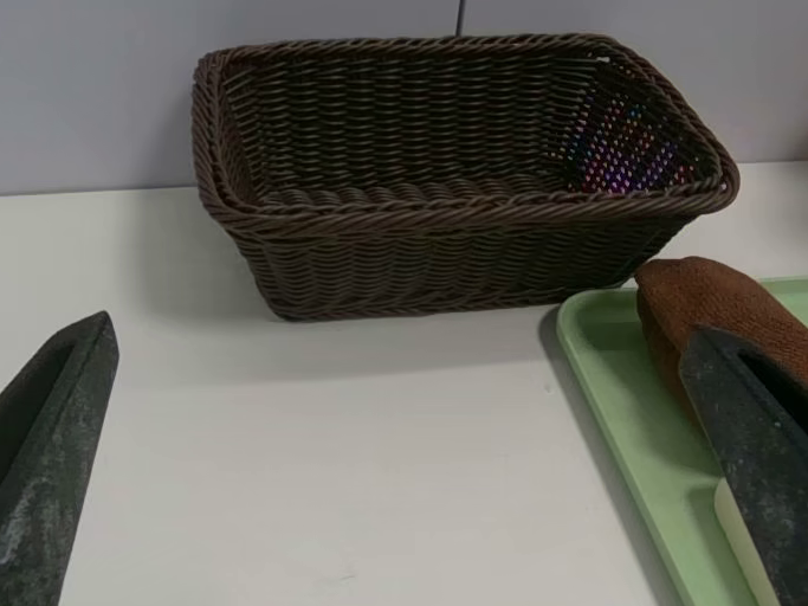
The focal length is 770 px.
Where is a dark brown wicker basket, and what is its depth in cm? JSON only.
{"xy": [458, 172], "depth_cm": 57.3}
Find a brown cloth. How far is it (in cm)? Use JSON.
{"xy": [695, 296], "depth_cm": 40.3}
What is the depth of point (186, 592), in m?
0.342
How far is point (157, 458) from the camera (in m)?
0.395
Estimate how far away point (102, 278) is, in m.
0.501
